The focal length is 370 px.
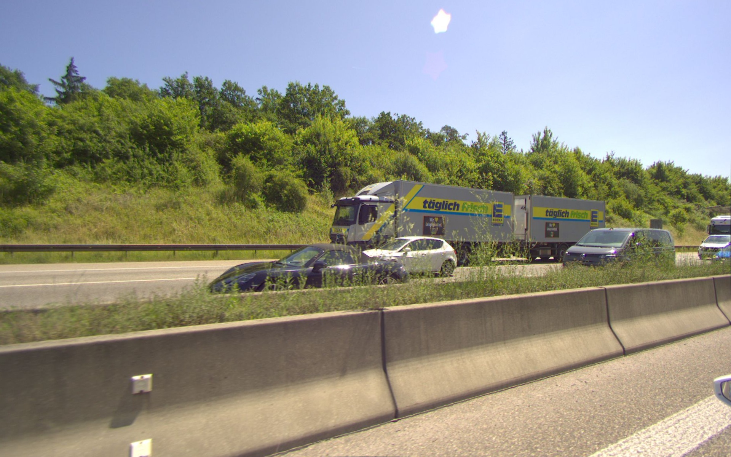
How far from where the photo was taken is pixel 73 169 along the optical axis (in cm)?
2313

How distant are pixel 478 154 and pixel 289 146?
2491 cm

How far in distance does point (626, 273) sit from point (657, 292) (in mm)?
568

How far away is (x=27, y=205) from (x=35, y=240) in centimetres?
488

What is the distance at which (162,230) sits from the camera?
70.3 feet

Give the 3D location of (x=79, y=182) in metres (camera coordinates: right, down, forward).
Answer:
(-17.38, -2.79, 22.54)

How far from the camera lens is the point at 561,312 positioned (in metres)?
4.52

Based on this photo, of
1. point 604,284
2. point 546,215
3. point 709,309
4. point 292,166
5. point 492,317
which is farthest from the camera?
point 292,166

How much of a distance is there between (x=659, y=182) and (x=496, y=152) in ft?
161

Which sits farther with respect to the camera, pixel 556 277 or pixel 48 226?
pixel 48 226

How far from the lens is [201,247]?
63.5 feet

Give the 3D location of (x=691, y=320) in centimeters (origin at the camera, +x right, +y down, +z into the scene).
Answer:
(512, 136, 593)

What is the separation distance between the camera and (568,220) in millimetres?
23062

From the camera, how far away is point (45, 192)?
67.8 feet

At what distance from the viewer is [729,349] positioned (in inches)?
190

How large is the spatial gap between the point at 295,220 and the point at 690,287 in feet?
75.0

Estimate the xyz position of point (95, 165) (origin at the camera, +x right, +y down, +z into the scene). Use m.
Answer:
(-17.23, -4.01, 23.68)

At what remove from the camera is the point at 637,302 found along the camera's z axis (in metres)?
5.38

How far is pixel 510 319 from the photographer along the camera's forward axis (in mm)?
4035

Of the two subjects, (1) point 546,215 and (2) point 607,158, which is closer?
(1) point 546,215

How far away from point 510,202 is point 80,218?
23113 mm

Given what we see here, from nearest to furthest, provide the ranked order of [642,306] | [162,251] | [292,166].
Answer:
[642,306], [162,251], [292,166]

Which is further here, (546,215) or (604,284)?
(546,215)
